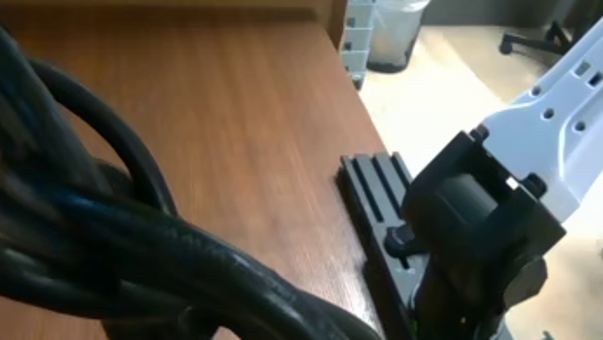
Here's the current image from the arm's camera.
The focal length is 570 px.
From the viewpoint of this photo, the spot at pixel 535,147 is 12 inches away.
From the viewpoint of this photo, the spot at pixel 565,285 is 61 inches away.
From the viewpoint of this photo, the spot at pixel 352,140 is 24 inches away.
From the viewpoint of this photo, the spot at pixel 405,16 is 86 inches away.
